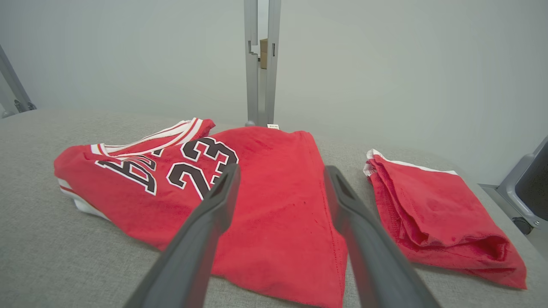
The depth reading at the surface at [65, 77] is 30.6 inches.
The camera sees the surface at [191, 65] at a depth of 27.3 inches.
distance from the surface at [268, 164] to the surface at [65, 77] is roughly 37.8 inches
